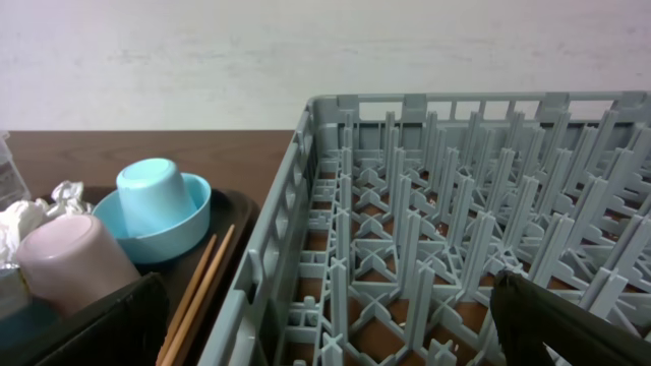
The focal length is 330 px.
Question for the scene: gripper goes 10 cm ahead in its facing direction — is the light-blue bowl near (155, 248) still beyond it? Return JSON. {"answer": true}
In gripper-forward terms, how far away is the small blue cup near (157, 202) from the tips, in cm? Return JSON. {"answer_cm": 20}
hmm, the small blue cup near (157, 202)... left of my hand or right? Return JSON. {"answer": "left"}
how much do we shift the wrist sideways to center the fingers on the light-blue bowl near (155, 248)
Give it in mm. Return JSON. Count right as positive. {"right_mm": -167}
